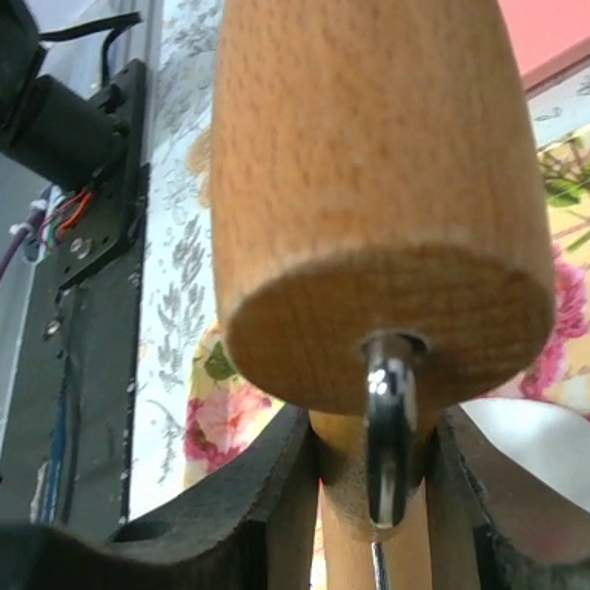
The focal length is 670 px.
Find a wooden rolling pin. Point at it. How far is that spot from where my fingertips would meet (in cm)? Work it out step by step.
Where the fingertips would meet: at (373, 406), depth ≈ 14.9 cm
Wooden rolling pin: at (381, 238), depth ≈ 7.1 cm
Ahead = object depth − fingertip depth = 7.1 − 14.9 = -7.8 cm
Right of the fingertips ≈ 0.1 cm
Down from the fingertips ≈ -2.7 cm
Total distance = √(ahead² + right² + down²) = √((-7.8)² + 0.1² + (-2.7)²) = 8.3 cm
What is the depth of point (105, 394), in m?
0.362
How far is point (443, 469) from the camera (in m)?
0.100
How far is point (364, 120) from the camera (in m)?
0.075
